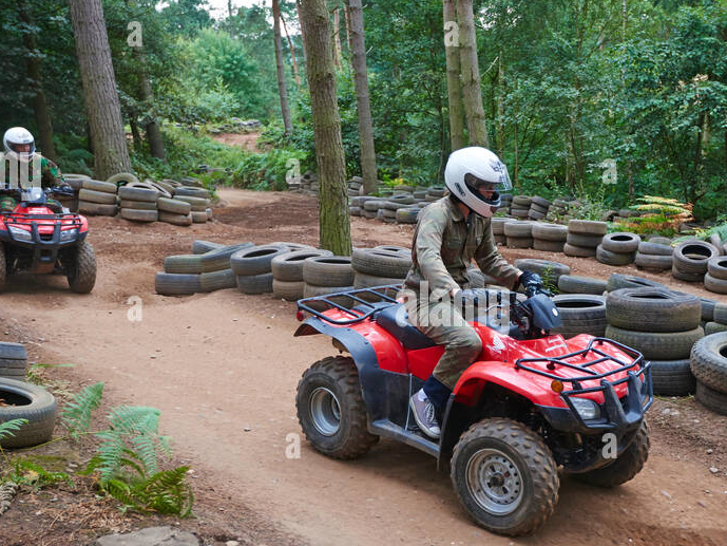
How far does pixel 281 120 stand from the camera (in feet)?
123

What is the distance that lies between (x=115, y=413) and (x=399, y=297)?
6.82 feet

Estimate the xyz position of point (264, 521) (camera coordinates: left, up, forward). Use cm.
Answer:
(60, -150, 487)

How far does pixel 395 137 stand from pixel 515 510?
884 inches

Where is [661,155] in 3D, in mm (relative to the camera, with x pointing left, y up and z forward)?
(-6637, 2609, 17798)

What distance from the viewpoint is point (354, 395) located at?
5884 mm

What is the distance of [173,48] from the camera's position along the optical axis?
1032 inches

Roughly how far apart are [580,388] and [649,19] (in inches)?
825

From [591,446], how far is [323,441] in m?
2.10

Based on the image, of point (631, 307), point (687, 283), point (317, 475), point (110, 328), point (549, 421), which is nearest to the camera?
point (549, 421)

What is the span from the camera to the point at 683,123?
1625 cm

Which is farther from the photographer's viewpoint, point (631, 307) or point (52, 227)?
point (52, 227)

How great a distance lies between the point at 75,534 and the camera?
403 centimetres

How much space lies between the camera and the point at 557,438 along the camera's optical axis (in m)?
5.07

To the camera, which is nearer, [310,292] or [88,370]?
[88,370]

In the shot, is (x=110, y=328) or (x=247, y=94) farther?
(x=247, y=94)

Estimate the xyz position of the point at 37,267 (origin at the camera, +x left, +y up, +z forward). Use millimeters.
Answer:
(4072, 28, 10807)

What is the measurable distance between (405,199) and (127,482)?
16.3 meters

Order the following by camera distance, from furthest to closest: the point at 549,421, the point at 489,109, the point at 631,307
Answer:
the point at 489,109 → the point at 631,307 → the point at 549,421

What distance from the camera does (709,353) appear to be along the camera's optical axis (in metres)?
6.94

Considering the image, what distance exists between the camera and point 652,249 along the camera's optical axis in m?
13.5

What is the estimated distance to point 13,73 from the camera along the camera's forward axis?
21097 mm

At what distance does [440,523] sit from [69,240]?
7304mm
